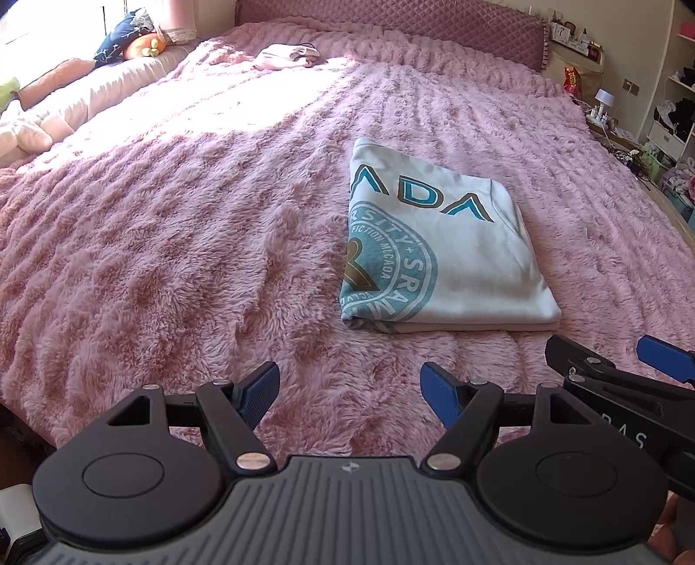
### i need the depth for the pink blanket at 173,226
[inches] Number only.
15

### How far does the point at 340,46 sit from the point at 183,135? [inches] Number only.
46

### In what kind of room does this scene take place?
A bedroom

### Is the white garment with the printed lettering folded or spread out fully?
It is folded.

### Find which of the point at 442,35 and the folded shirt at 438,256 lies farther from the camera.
point at 442,35

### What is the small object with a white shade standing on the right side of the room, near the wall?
It is a small table lamp.

